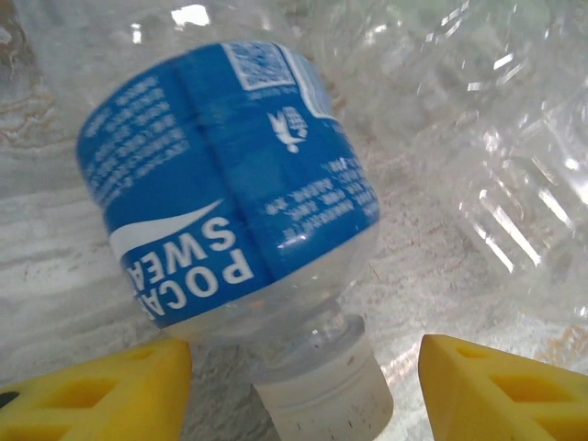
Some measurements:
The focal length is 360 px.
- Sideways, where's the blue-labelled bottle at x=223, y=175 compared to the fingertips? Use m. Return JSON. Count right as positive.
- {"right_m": -0.015}
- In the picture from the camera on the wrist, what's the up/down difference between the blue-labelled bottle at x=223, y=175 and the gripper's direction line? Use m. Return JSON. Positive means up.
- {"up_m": 0.051}
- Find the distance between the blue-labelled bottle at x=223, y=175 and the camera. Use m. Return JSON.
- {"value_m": 0.065}
